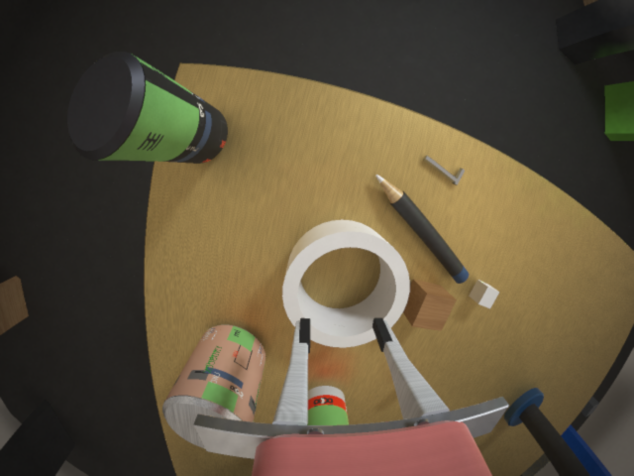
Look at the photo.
> What's the depth of the hex key at column 444, row 171 in this frame?
approximately 216 millimeters
> What's the depth of the point at column 164, row 425 in this frame?
approximately 298 millimeters
> What's the depth of the marker at column 425, row 230 in this frame?
approximately 217 millimeters
> What's the depth of the block at column 428, row 305 in this frame?
approximately 215 millimeters
> What's the depth of the point at column 480, row 374 in this frame?
approximately 287 millimeters
> What's the depth of the point at column 397, row 7 in this frame?
approximately 670 millimeters
